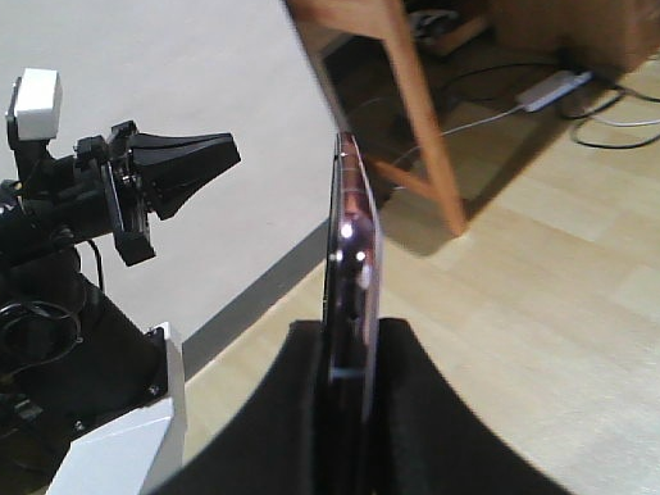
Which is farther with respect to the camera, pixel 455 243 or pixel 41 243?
pixel 455 243

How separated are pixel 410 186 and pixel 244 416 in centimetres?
165.7

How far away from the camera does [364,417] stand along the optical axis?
0.10 metres

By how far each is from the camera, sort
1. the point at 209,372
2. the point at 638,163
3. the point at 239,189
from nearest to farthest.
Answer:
the point at 239,189 → the point at 209,372 → the point at 638,163

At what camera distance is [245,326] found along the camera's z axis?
143.3cm

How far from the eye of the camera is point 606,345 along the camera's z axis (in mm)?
1296

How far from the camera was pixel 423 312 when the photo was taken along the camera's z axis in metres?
1.28

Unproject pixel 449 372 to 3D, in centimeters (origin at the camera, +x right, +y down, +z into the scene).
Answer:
(21.4, 22.4, 115.2)

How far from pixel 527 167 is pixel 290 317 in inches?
31.86

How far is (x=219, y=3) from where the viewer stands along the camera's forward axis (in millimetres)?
1304

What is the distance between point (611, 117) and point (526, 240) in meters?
0.50

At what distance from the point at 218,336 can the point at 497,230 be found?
75.2 centimetres

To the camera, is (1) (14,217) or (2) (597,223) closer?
(1) (14,217)

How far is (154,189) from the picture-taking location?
427 mm

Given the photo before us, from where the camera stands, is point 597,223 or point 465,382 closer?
point 465,382

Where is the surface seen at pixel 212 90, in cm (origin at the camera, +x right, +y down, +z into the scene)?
(-21.4, -28.5, 114.1)

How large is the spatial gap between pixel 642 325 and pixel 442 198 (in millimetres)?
535

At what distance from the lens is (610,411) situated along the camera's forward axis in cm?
120.6

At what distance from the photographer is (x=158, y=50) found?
1.05 meters

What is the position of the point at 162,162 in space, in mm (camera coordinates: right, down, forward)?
(-113, -58, 427)

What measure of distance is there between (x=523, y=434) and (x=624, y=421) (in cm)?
27.3

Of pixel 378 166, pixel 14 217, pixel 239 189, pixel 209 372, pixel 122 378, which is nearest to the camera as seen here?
pixel 14 217

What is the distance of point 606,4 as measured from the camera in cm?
174.1
